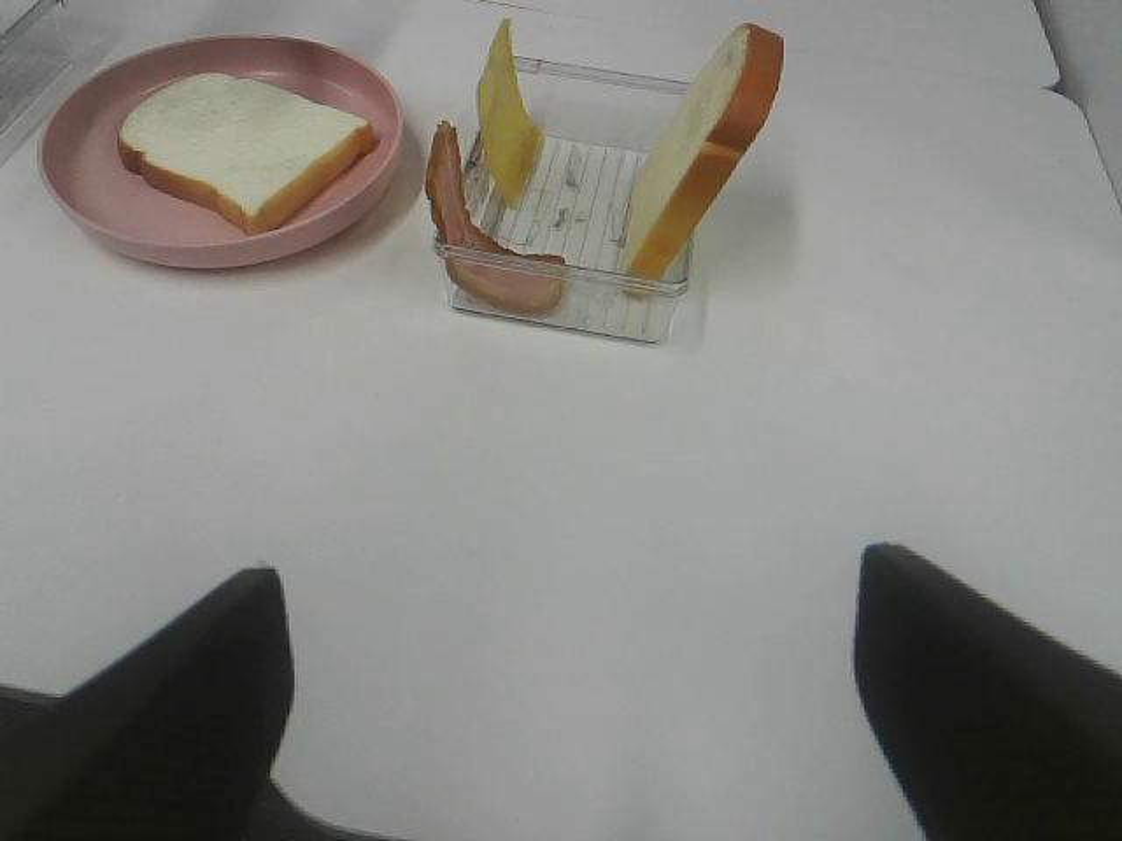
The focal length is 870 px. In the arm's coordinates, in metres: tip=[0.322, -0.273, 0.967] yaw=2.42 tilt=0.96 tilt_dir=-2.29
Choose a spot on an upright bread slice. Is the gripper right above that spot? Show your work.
Upright bread slice: pixel (710, 148)
Where the gripper would land: below the image
Offset right in the image ≈ 0.077 m
Offset up in the image ≈ 0.289 m
Image right, in the arm's axes = (cos(yaw), sin(yaw)) = (cos(2.42), sin(2.42)) = (-0.751, 0.661)
Image up, in the arm's axes = (-sin(yaw), cos(yaw)) = (-0.661, -0.751)
Move = offset right · image right + offset up · image up = 0.077 · (-0.751, 0.661) + 0.289 · (-0.661, -0.751) = (-0.249, -0.166) m
Goal = tip + move = (0.322, -0.273) + (-0.249, -0.166) = (0.073, -0.439) m
Length of the move = √((-0.249)² + (-0.166)²) = 0.299 m
Lined up (within 0.02 m)? 0.299 ≥ 0.02, so no
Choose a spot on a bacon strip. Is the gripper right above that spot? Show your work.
Bacon strip: pixel (465, 230)
Where the gripper would land: below the image
Offset right in the image ≈ -0.044 m
Offset up in the image ≈ 0.289 m
Image right, in the arm's axes = (cos(yaw), sin(yaw)) = (cos(2.42), sin(2.42)) = (-0.751, 0.661)
Image up, in the arm's axes = (-sin(yaw), cos(yaw)) = (-0.661, -0.751)
Move = offset right · image right + offset up · image up = -0.044 · (-0.751, 0.661) + 0.289 · (-0.661, -0.751) = (-0.158, -0.246) m
Goal = tip + move = (0.322, -0.273) + (-0.158, -0.246) = (0.164, -0.519) m
Length of the move = √((-0.158)² + (-0.246)²) = 0.292 m
Lined up (within 0.02 m)? 0.292 ≥ 0.02, so no
